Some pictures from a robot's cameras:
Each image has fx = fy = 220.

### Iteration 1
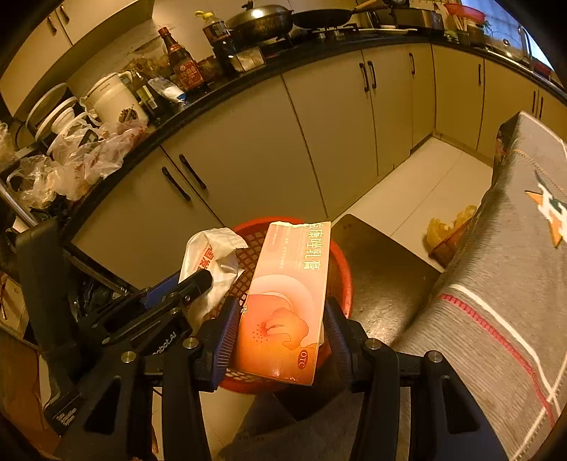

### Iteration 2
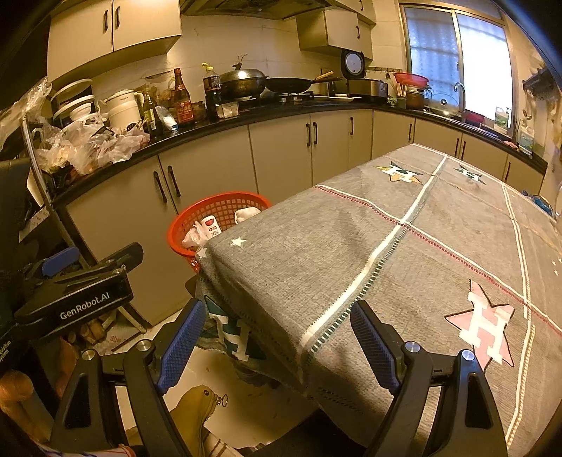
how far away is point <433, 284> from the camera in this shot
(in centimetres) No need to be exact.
about 16 centimetres

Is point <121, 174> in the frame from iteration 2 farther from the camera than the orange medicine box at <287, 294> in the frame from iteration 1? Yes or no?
yes

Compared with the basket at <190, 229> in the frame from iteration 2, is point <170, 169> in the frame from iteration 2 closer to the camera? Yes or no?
no

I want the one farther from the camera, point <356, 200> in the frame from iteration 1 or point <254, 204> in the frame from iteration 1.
point <356, 200> in the frame from iteration 1

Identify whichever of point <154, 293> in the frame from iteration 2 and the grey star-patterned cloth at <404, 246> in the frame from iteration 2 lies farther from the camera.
point <154, 293> in the frame from iteration 2

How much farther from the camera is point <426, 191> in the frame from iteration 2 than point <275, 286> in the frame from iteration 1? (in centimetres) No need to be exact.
17 centimetres

